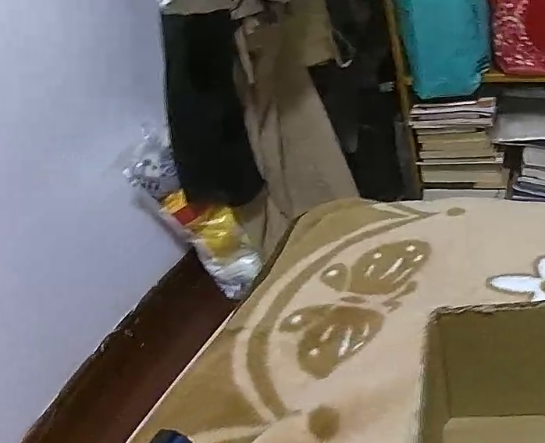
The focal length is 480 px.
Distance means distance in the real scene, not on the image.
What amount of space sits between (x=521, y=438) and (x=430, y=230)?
29.0 cm

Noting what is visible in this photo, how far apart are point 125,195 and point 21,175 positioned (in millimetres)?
290

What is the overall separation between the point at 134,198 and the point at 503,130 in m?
0.910

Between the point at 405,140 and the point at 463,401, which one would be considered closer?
the point at 463,401

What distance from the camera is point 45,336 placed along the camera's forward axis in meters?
1.026

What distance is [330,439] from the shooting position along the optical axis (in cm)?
30.8

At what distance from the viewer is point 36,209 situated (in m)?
0.998

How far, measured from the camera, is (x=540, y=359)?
0.227 metres

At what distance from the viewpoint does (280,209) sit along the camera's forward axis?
1203 millimetres

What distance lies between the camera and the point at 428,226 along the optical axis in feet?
1.713

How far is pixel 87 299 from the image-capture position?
112.0 cm

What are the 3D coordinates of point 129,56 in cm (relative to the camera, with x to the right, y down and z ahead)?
(-37.7, -41.5, 113.5)

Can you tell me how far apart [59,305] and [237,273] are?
1.533 feet

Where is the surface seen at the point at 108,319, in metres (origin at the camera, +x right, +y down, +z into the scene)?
(-0.430, 0.229, 1.170)

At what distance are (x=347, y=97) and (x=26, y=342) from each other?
3.134 feet

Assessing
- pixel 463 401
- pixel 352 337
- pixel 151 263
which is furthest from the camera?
pixel 151 263

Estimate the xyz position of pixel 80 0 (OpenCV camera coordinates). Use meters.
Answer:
(-0.489, -0.533, 1.013)

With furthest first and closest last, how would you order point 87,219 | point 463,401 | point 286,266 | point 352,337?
point 87,219 > point 286,266 > point 352,337 > point 463,401

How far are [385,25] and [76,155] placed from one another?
30.85 inches

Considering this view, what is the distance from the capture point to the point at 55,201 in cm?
103.4

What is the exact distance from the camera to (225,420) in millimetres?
371

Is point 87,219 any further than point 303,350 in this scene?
Yes
